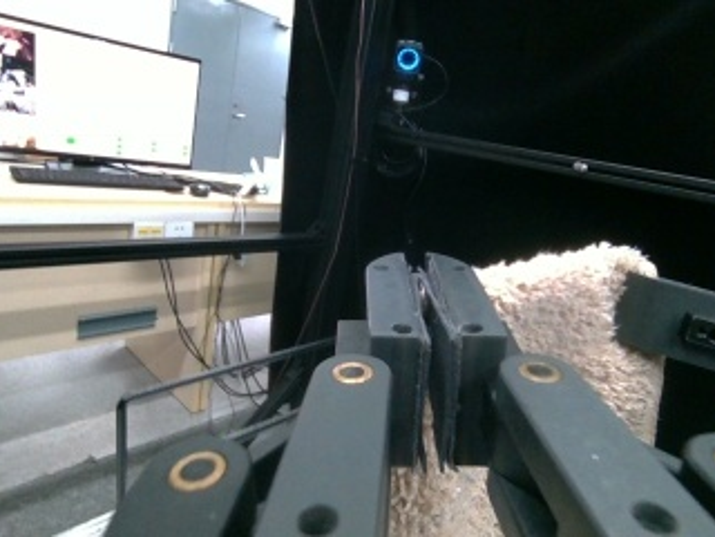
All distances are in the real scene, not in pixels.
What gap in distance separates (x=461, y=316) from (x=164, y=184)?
5.080 ft

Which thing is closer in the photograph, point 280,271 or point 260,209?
point 280,271

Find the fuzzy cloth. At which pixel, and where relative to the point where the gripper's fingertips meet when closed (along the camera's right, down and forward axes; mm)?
[561,325], offset (55, 12, 44)

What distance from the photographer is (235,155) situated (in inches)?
176.41

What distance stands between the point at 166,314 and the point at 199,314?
108 millimetres

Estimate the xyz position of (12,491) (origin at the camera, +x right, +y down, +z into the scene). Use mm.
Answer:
(-866, 559, 1213)

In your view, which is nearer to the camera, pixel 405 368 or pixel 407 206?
pixel 405 368

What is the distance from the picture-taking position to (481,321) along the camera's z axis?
0.263 feet

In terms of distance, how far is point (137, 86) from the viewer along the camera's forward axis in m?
1.49

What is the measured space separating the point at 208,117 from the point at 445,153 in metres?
3.46

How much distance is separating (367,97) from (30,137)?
37.93 inches

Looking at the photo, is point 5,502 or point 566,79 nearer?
point 566,79

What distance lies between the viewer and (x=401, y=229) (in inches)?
53.96

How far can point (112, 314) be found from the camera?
1.35 m

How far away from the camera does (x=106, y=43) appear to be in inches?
55.07

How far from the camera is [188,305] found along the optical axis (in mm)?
1508

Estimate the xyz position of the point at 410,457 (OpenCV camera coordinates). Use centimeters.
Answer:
(0.9, 3.1, 7.9)

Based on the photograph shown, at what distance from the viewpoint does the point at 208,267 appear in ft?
4.98
